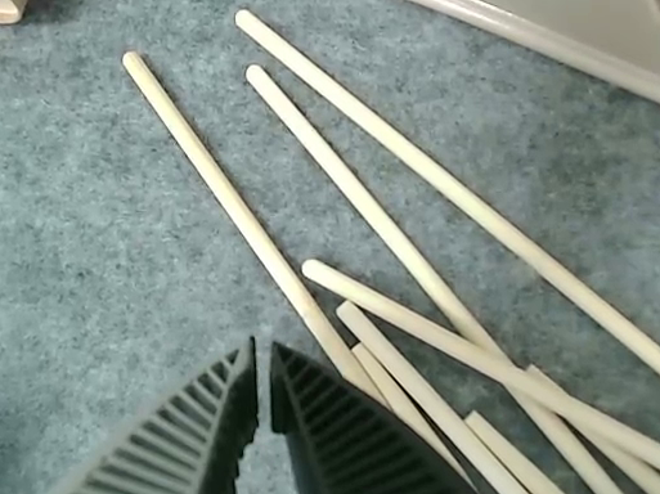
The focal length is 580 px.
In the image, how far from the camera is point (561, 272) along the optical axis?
0.524ft

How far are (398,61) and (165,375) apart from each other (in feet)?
0.375

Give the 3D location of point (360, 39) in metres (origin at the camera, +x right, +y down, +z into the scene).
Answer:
(0.009, -0.063, 0.178)

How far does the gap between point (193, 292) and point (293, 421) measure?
0.072m

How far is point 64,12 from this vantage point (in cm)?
18.4

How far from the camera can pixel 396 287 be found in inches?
6.46

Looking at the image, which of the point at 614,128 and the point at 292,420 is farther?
the point at 614,128

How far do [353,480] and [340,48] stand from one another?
13.2 cm

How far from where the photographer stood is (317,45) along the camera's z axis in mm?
179

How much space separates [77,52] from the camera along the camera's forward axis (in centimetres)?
18.1

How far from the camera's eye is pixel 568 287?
15.9 cm

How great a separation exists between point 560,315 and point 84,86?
6.11 inches

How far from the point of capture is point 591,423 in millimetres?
148

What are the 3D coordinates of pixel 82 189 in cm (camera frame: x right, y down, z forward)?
(-7.4, -1.7, 17.3)

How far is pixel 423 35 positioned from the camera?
0.584 ft

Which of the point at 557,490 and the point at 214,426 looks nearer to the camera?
the point at 214,426

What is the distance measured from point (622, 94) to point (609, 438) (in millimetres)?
97

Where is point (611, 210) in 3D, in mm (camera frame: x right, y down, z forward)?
(79, -10, 166)

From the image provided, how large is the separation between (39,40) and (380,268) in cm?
12.7

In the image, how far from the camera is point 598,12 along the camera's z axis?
6.42 inches

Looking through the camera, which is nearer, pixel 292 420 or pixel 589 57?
pixel 292 420
